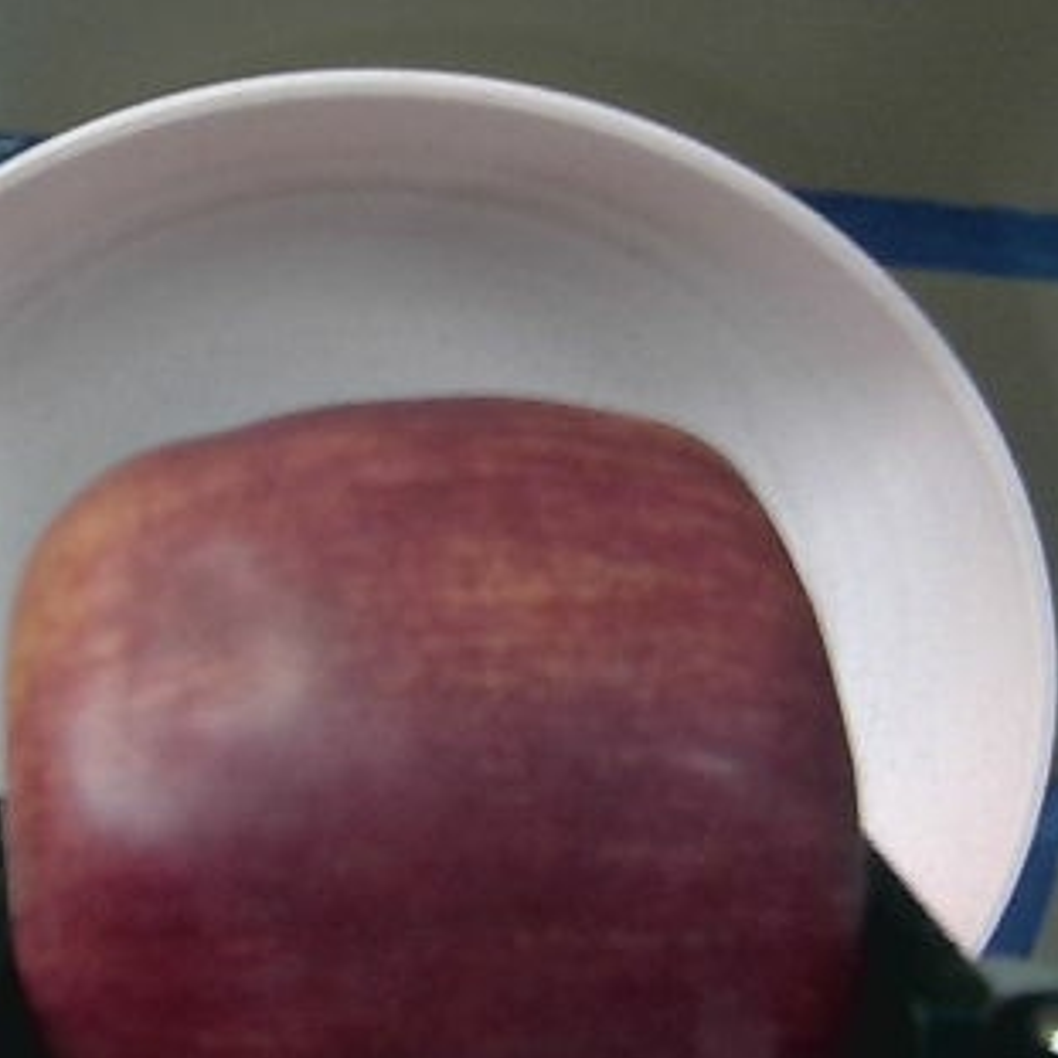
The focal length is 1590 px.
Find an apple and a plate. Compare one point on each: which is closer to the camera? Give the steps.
Apple: pixel (440, 875), depth ~ 10.9 cm
Plate: pixel (243, 250), depth ~ 22.4 cm
Compare the depths: 10.9 < 22.4
Closer to the camera: apple
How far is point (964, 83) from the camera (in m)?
0.220
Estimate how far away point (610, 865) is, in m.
0.110
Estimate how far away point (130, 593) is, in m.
0.121
